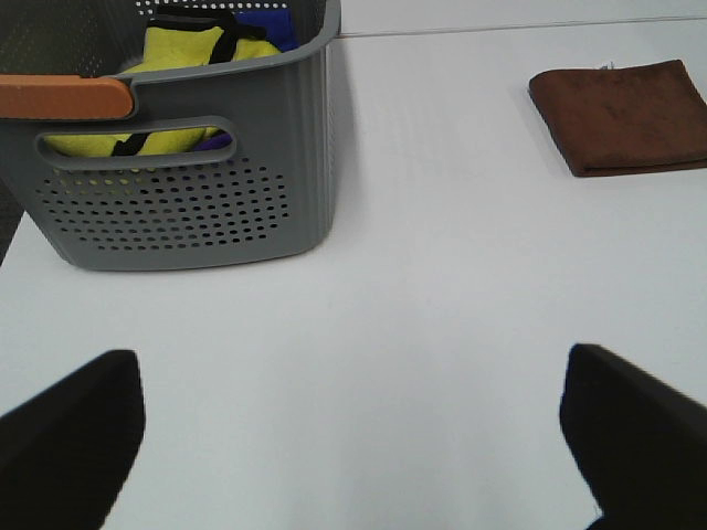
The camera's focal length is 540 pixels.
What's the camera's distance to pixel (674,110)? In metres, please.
0.523m.

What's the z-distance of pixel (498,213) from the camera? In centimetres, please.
Roughly 46.5cm from the viewpoint.

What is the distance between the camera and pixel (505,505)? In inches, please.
It's about 12.7in away.

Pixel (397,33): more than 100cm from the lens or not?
no

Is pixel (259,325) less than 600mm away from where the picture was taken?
yes

